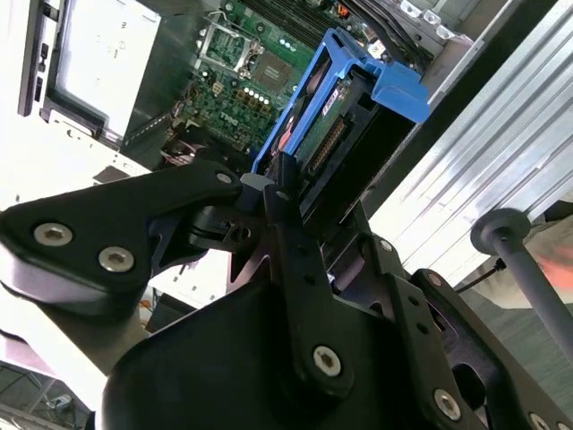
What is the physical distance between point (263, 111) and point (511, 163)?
34.3cm

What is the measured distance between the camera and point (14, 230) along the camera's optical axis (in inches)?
2.49

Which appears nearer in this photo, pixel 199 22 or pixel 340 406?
pixel 340 406

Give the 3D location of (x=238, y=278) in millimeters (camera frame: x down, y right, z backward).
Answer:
(20, -14, -108)

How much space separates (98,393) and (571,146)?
0.58 m

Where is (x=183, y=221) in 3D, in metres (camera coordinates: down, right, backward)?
(0.003, -0.029, -0.101)

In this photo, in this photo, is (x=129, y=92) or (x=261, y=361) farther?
(x=129, y=92)

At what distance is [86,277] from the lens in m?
0.06

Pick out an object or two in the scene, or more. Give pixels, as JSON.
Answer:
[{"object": "disk", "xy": [309, 111]}]

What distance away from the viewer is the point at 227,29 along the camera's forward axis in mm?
415

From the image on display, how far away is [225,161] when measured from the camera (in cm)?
42.5

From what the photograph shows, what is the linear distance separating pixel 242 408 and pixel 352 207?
88mm

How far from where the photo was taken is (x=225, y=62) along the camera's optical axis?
446 mm

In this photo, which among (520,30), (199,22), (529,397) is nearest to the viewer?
(529,397)

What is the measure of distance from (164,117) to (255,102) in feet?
0.39

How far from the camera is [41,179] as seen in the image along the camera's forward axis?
0.61 meters

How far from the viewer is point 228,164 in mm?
423

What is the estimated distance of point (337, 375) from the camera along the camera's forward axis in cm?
6.4
